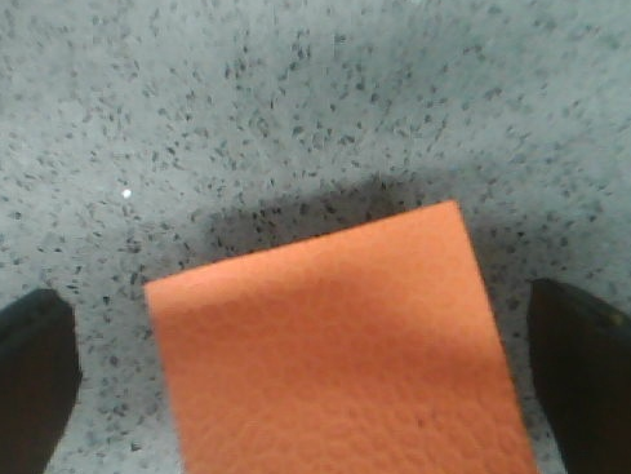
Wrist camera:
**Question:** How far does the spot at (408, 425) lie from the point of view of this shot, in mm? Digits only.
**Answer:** 112

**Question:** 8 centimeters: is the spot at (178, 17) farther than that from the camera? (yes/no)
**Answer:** Yes

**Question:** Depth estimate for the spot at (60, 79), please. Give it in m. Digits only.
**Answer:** 0.185

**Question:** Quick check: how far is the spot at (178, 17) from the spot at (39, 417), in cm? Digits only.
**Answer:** 13.3

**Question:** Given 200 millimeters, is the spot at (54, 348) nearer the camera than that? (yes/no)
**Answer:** Yes

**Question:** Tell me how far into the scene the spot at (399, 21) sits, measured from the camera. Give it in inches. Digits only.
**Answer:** 7.2

